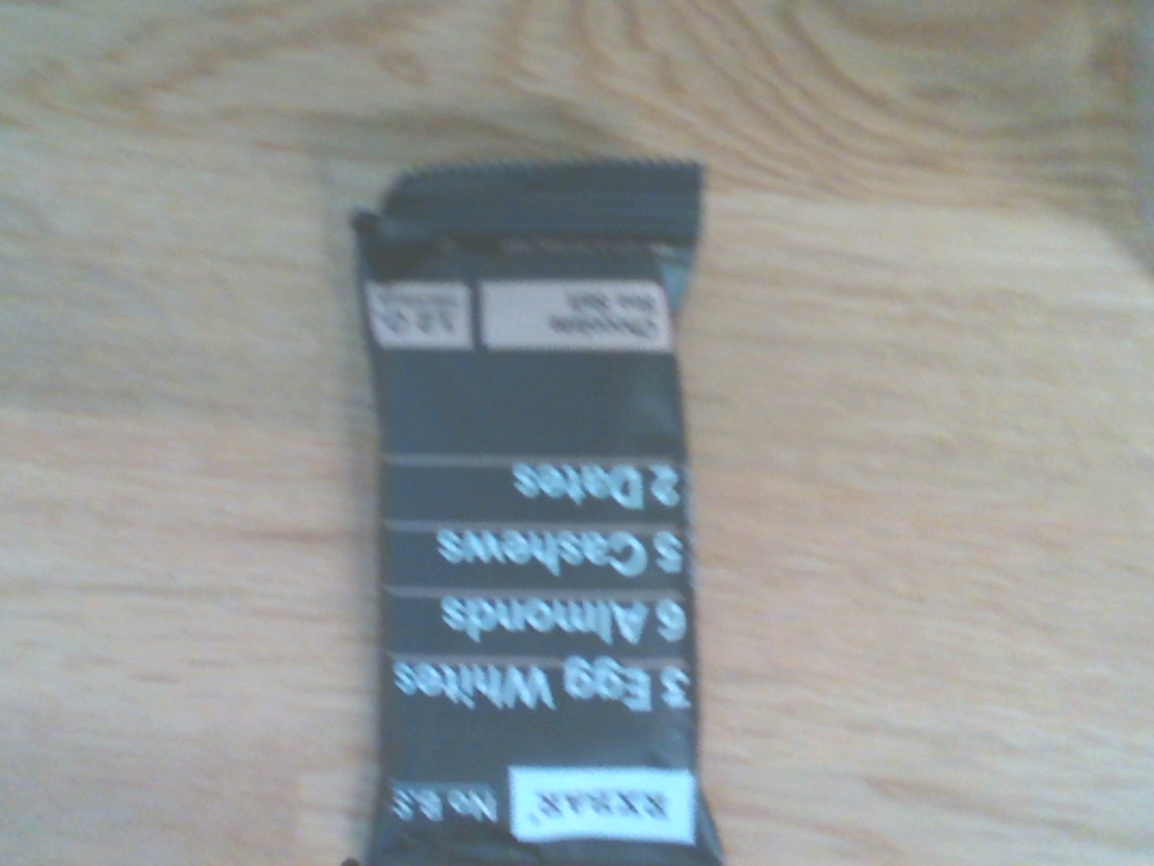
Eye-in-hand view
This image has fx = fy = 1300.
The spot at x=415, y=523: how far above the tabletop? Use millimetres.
Around 15 mm
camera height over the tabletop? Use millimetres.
Around 243 mm
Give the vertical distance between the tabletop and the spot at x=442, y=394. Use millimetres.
Around 16 mm
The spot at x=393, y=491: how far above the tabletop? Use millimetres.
Around 15 mm
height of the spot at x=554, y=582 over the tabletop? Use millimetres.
Around 15 mm
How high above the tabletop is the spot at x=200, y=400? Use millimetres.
Around 0 mm
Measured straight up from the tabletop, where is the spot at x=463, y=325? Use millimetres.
Around 16 mm
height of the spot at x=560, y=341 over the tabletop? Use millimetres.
Around 17 mm
